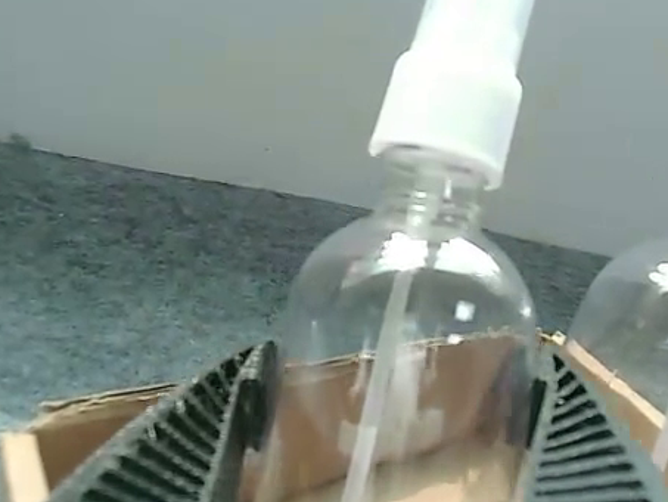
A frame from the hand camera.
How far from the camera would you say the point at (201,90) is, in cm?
31.6 centimeters

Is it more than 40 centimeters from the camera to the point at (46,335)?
no

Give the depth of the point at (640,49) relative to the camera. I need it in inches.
13.4 inches

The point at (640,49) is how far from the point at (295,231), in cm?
20.3 centimeters

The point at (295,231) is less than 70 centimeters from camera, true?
yes

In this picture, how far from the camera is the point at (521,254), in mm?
354 millimeters

